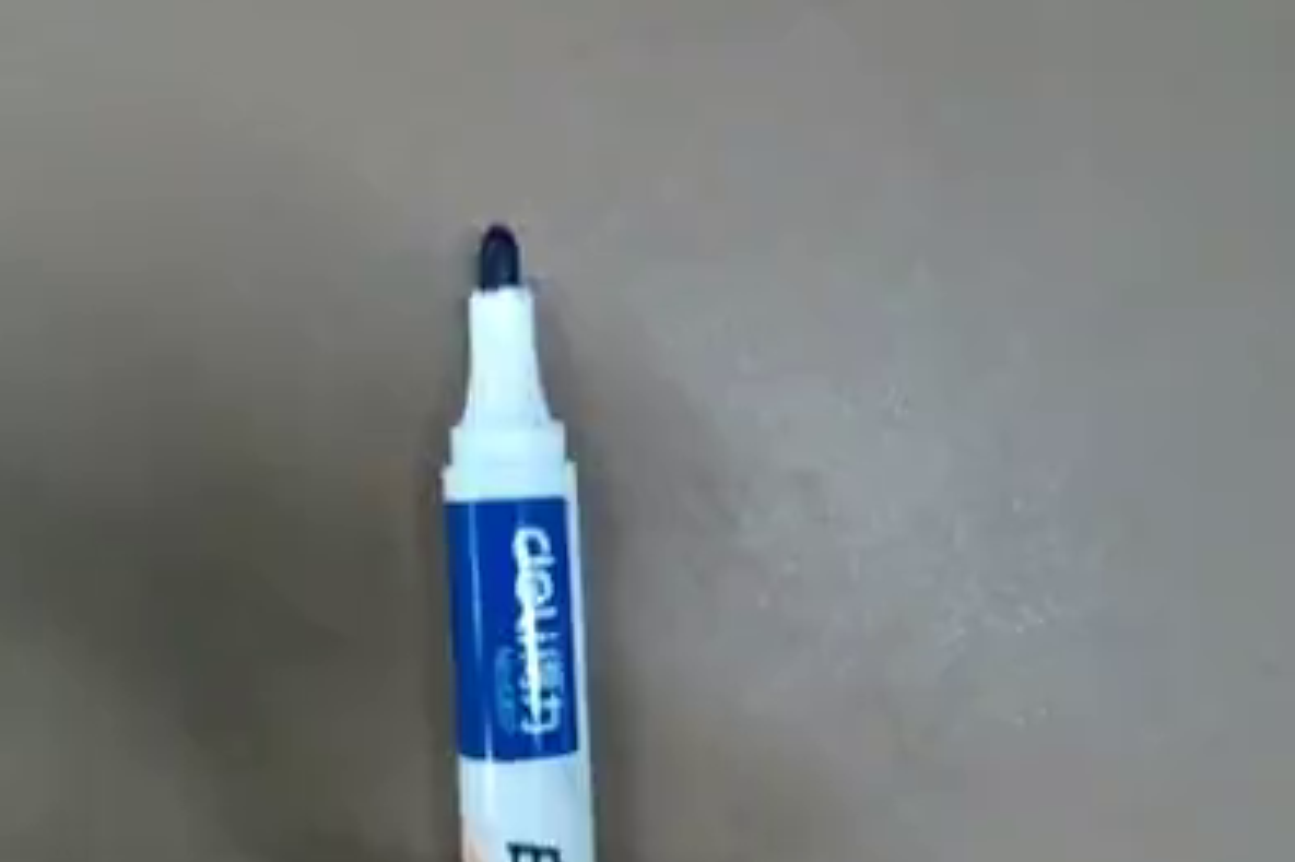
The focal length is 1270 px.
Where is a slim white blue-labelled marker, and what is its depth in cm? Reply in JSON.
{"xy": [519, 657], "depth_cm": 13.6}
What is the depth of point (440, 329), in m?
0.146
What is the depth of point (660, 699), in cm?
14.9
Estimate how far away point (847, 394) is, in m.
0.147
